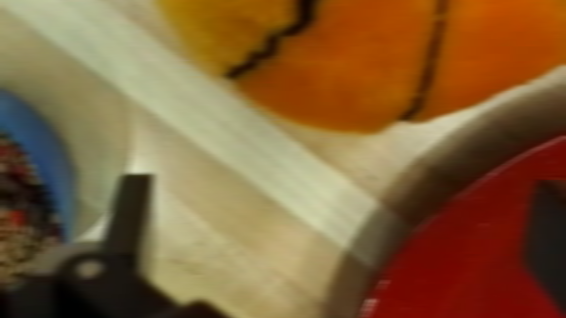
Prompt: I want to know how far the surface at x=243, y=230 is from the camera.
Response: ~0.297 meters.

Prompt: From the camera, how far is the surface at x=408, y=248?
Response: ~0.270 meters.

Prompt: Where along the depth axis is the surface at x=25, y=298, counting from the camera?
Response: ~0.110 meters.

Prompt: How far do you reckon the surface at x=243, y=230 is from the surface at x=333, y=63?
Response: ~0.141 meters.

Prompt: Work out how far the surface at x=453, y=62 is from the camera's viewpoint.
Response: ~0.172 meters.

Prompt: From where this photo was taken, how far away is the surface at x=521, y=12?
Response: ~0.164 meters.

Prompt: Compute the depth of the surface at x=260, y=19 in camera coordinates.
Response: ~0.165 meters.

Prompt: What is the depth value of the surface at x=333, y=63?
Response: ~0.170 meters.

